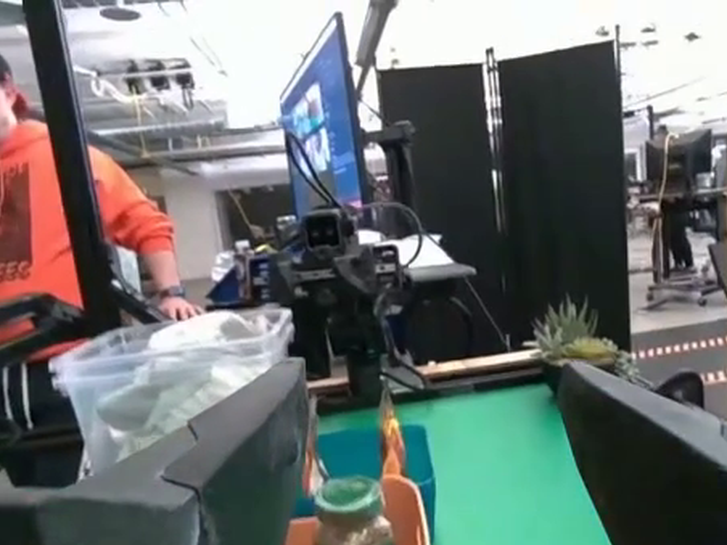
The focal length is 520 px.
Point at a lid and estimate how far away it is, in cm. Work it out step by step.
Location: (348, 497)
Edges: (316, 495), (380, 495)
Size in the image = 380 - 316 = 64 px
Actual size ≈ 4.2 cm
Depth = focal length · actual size / size in the image = 520 · 4.2 / 64 = 34.1 cm
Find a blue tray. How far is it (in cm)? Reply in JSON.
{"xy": [348, 447], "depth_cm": 54.9}
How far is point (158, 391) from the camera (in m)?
0.586
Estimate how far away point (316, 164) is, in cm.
133.2
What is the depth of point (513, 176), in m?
2.533
